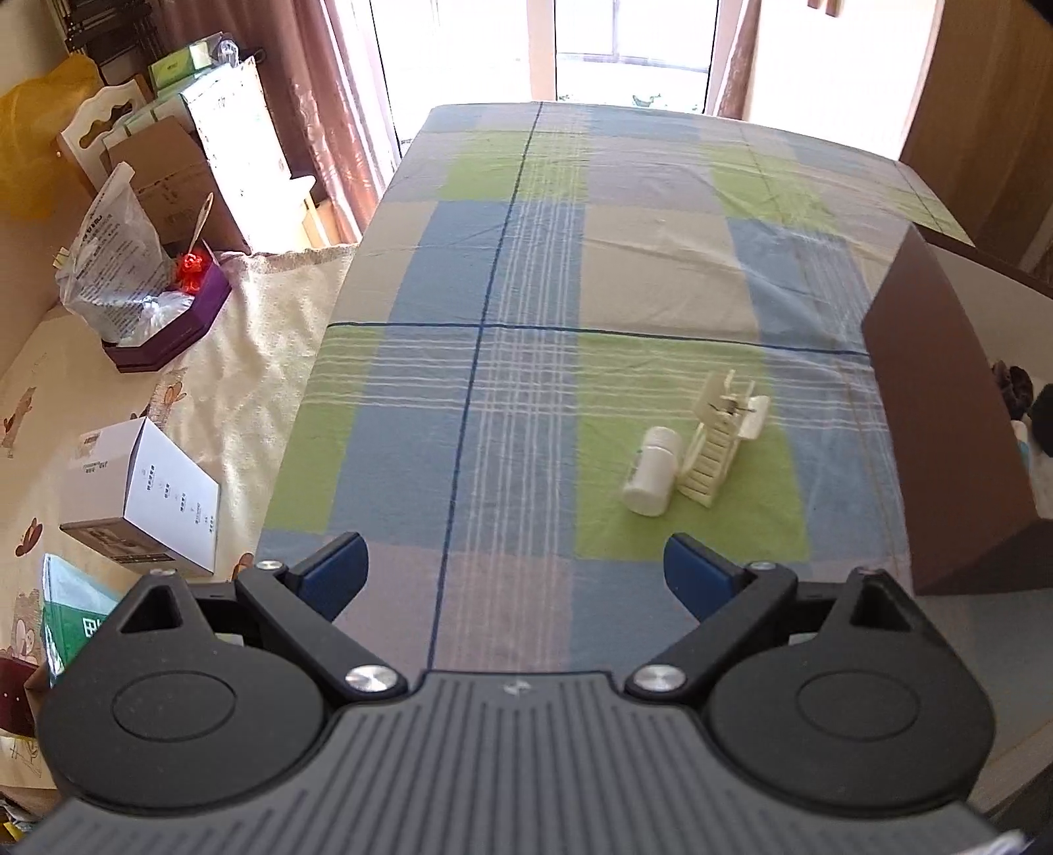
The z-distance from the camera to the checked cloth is 38.7 cm.
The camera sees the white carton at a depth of 41.2 cm.
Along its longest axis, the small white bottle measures 5.2 cm.
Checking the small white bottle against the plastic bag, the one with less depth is the small white bottle.
